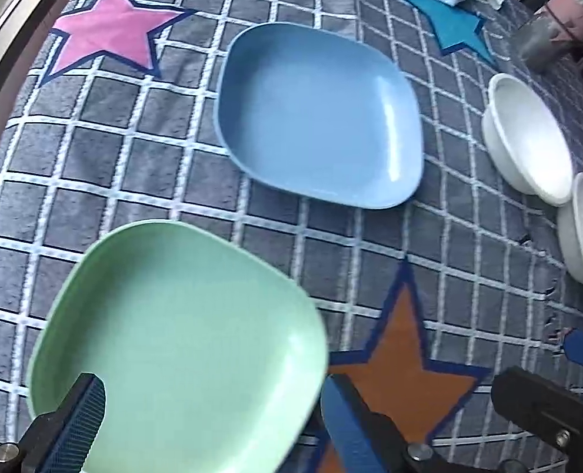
Operator: What depth would a depth sensor at the camera report for the point at (62, 104)? Answer in millimeters. Roughly is fine.
Robot: 181 millimeters
Operator: Can you tell me which is farther away, the point at (306, 310) or the point at (368, 348)?
Robot: The point at (368, 348)
Operator: How much distance separates the camera from the point at (443, 139)? Answer in millimeters. Roughly is fine.
Robot: 271 millimeters
Operator: The point at (490, 267) or the point at (210, 295): which one is farther away from the camera?
Robot: The point at (490, 267)
Operator: I want to know how far the point at (374, 20) is from the camera. Answer in millimeters. Roughly is fine.
Robot: 285 millimeters
Operator: What's the spatial distance between the point at (210, 295) and the point at (490, 267)? Answer in millimeters. Roughly is fine.
Robot: 215 millimeters
Operator: How far apart are the point at (374, 20) and the point at (443, 139) in real space, point to point? Answer in millimeters. Roughly is fine.
Robot: 125 millimeters
